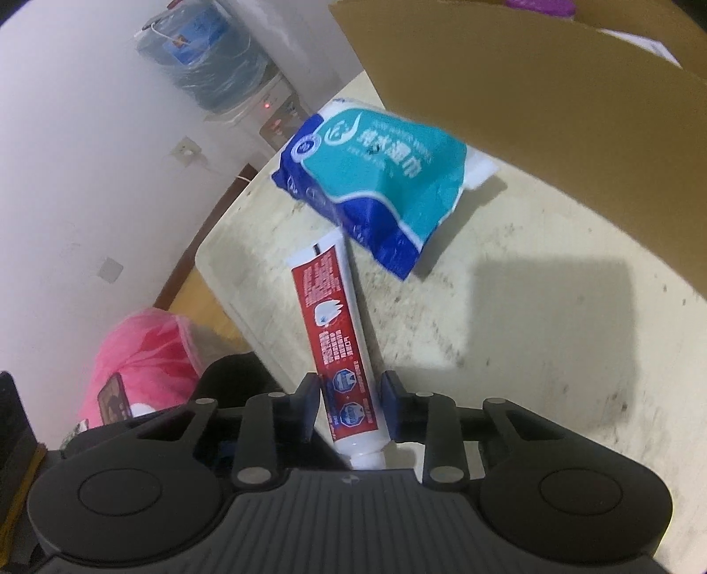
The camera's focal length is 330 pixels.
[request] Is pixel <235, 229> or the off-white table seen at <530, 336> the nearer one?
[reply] Pretty sure it's the off-white table seen at <530, 336>.
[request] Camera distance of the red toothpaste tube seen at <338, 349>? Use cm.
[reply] The red toothpaste tube seen at <338, 349> sits about 14.4 centimeters away.
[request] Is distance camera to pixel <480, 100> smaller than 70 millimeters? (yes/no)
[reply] No.
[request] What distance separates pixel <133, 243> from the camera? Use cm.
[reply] Pixel <133, 243> sits about 103.0 centimeters away.
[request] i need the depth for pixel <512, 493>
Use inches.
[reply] Approximately 1.9 inches.
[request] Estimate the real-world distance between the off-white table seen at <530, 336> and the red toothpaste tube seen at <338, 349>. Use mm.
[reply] 91 millimeters
